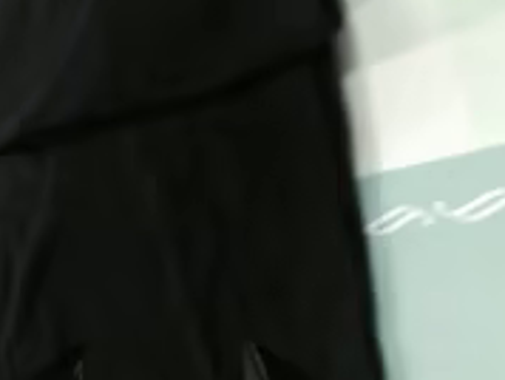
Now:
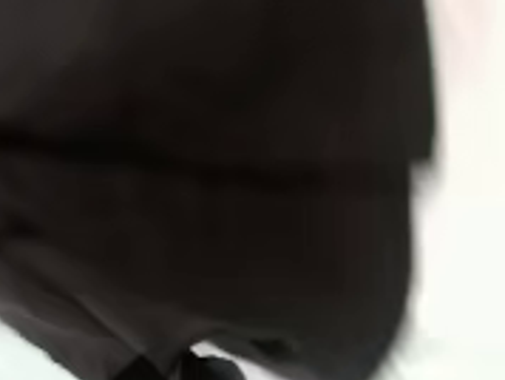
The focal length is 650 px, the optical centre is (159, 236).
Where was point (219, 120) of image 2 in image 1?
[200, 47]
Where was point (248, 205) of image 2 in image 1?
[230, 114]
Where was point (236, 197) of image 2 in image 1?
[221, 110]
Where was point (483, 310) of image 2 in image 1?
[425, 135]
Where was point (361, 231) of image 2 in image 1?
[320, 102]
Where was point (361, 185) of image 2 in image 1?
[313, 60]
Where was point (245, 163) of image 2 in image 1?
[223, 76]
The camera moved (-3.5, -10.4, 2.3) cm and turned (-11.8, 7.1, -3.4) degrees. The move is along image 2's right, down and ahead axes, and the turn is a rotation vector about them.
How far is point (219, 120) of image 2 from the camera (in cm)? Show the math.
Match in image 1: (200, 47)
Lens distortion: small
With the camera's turn undone = (200, 47) rotated by (11.8, -7.1, 3.4) degrees = (135, -109)
Parallax in y = -109 − 120 = -229 px
Pixels from centre = -109 − 236 = -345 px
Depth = (focal length × move down − pixels from centre × move ahead) / parallax = (650 × (-10.4) − (-345) × 2.3) / (-229) = (-6760 − (-793.5)) / (-229) = -5966.5 / (-229) = 26.1 cm
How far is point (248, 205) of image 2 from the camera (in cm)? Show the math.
Match in image 1: (230, 114)
Lens distortion: small
With the camera's turn undone = (230, 114) rotated by (11.8, -7.1, 3.4) degrees = (162, -29)
Parallax in y = -29 − 205 = -234 px
Pixels from centre = -29 − 236 = -265 px
Depth = (focal length × move down − pixels from centre × move ahead) / parallax = (650 × (-10.4) − (-265) × 2.3) / (-234) = (-6760 − (-609.5)) / (-234) = -6150.5 / (-234) = 26.3 cm
